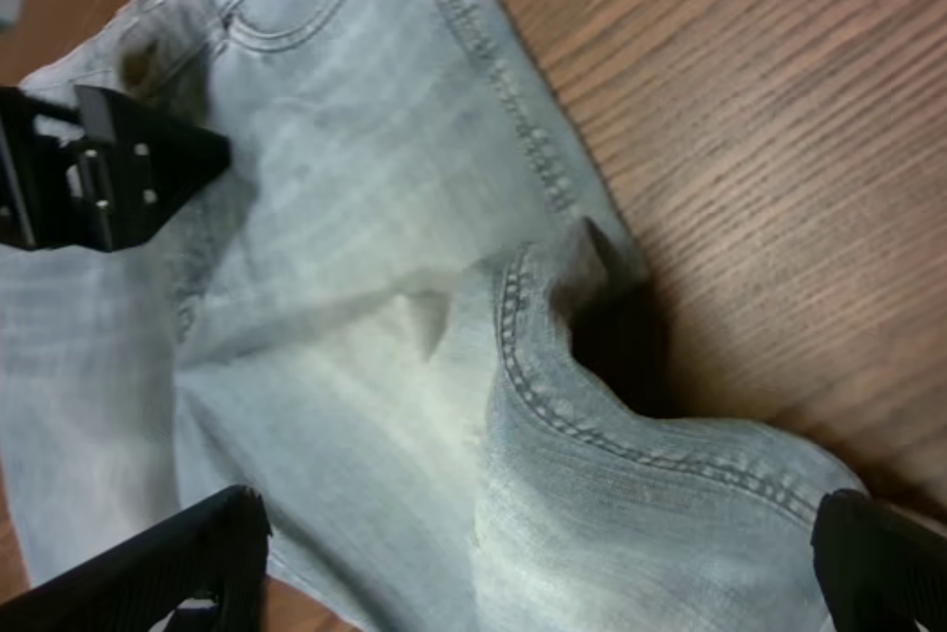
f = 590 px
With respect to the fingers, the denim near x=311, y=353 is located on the left.
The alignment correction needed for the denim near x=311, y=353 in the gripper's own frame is 11.5 cm left and 7.2 cm down.
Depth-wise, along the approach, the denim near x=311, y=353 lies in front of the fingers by 18.2 cm.
